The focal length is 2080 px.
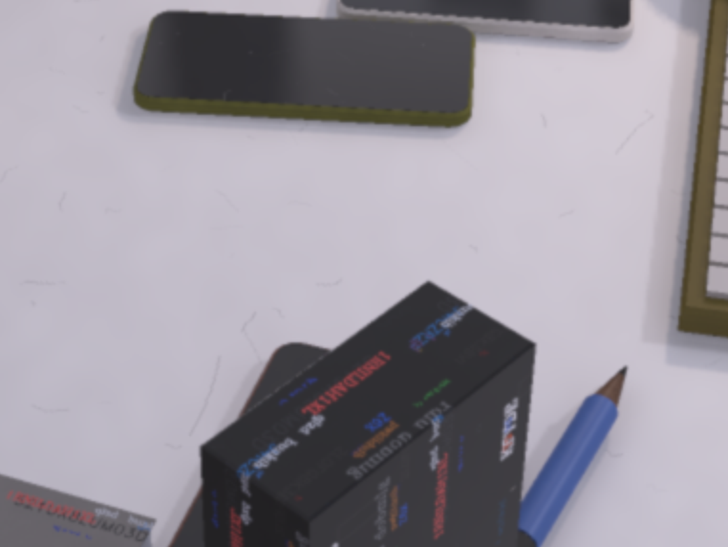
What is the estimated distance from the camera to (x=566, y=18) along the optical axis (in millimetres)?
1001

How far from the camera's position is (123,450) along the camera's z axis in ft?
2.575

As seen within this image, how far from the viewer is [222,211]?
2.940ft

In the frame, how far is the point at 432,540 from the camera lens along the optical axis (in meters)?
0.574

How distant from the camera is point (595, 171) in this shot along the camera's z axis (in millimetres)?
923
